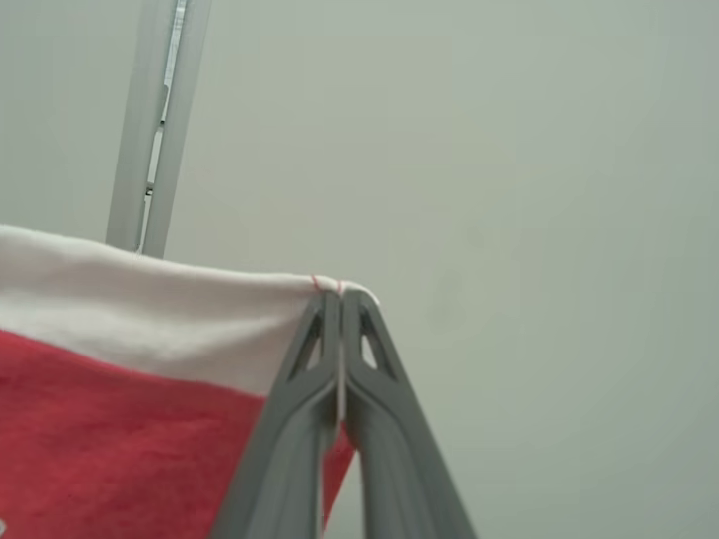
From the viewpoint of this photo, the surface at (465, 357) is 0.726 meters away.
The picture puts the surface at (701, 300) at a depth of 0.747 meters.
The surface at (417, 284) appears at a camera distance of 0.703 meters.
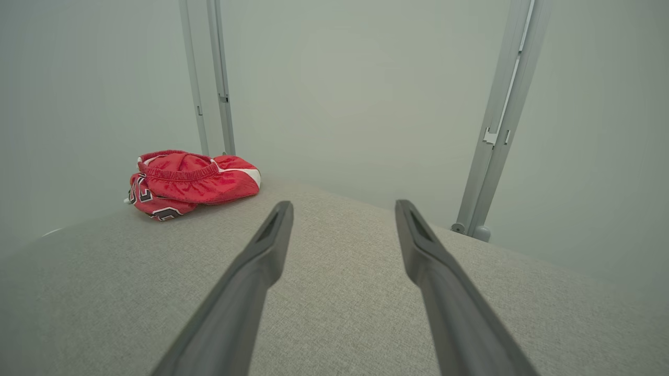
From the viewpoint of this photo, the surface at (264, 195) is 0.518 meters away.
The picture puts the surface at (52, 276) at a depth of 0.314 meters.
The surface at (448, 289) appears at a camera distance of 0.069 meters.
